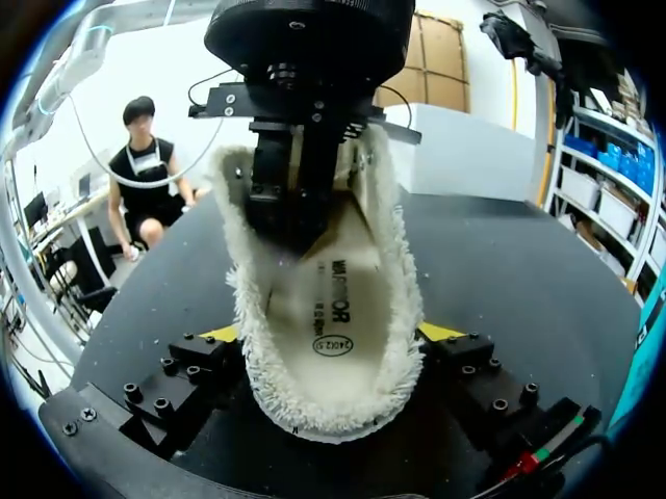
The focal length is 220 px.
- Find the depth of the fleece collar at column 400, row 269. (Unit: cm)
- 8.3 centimeters
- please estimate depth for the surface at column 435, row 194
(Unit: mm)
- 325 millimeters
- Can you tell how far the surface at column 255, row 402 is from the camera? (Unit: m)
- 0.081 meters
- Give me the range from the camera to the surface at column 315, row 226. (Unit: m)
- 0.127 meters
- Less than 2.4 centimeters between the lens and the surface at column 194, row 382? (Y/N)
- N
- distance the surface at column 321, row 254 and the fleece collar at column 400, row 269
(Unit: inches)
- 2.7 inches
